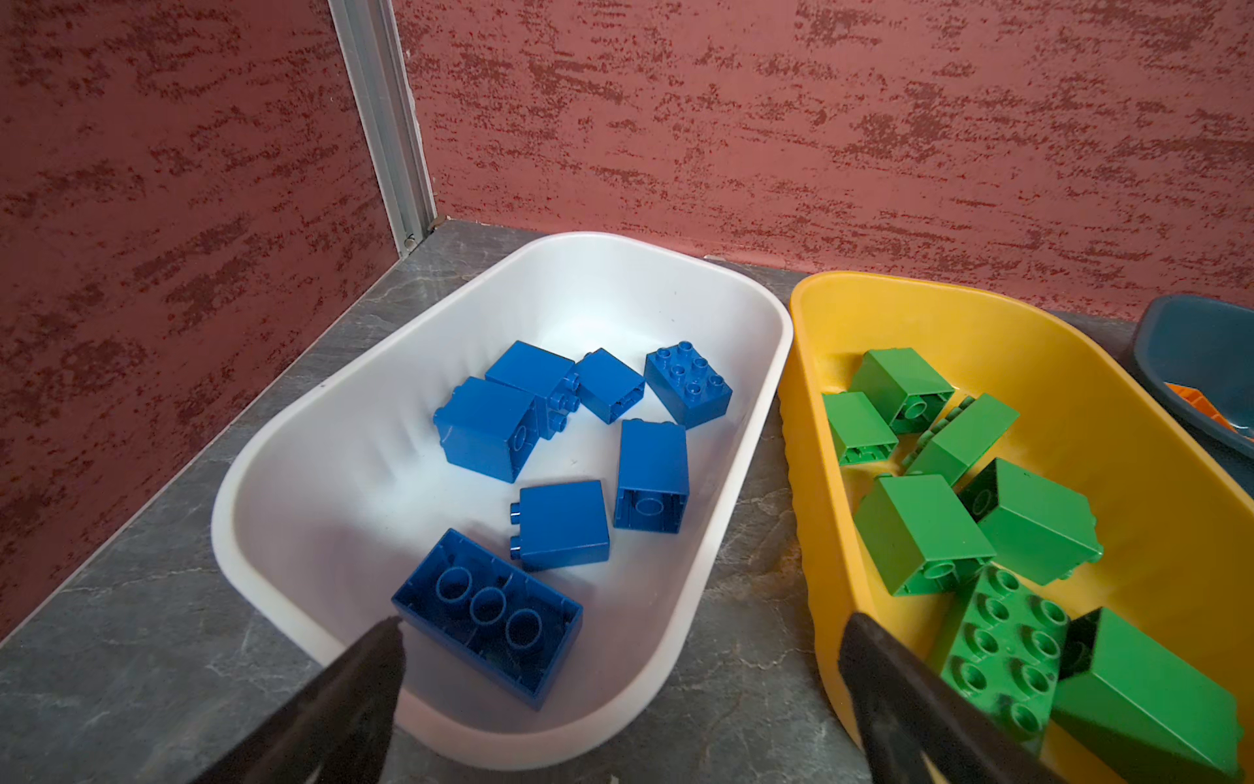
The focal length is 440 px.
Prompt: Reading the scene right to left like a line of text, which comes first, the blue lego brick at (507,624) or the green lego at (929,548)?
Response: The green lego.

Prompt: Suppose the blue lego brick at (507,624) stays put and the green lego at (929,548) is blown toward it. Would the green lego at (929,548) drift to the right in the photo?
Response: No.

